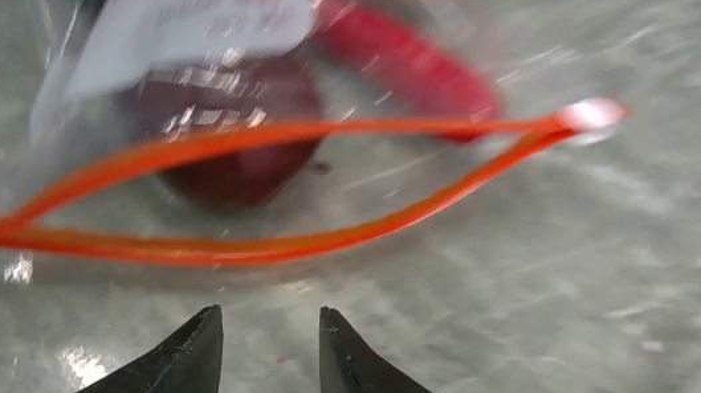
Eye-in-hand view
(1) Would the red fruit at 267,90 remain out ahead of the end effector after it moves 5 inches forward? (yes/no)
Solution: no
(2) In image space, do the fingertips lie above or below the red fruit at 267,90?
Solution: below
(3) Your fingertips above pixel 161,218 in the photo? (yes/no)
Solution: no
